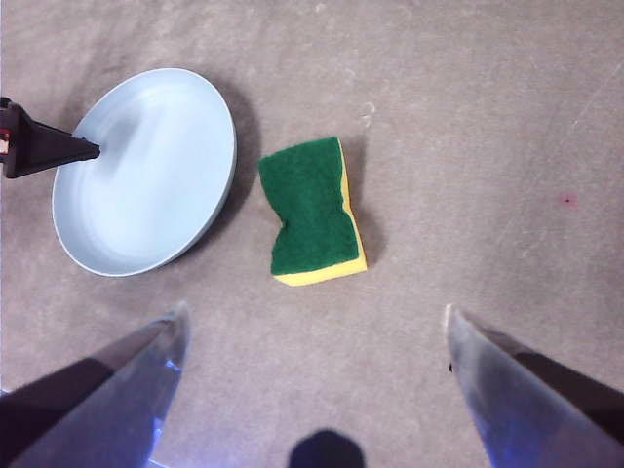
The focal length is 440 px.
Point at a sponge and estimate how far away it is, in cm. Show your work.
Pixel: (317, 248)
Opposite edges: (293, 146), (321, 280)
Size in the image = sqrt((321 - 293)^2 + (280 - 146)^2) = 137 px
Actual size ≈ 10.4 cm
Distance from the camera = focal length * actual size / size in the image = 440 * 10.4 / 137 = 33.4 cm
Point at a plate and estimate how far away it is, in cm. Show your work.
Pixel: (131, 207)
Opposite edges: (100, 274), (191, 72)
Size in the image = sqrt((191 - 100)^2 + (274 - 72)^2) = 222 px
Actual size ≈ 20.0 cm
Distance from the camera = focal length * actual size / size in the image = 440 * 20.0 / 222 = 39.6 cm
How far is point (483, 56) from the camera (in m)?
0.34
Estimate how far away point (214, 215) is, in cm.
36.1
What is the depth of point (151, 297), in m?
0.39
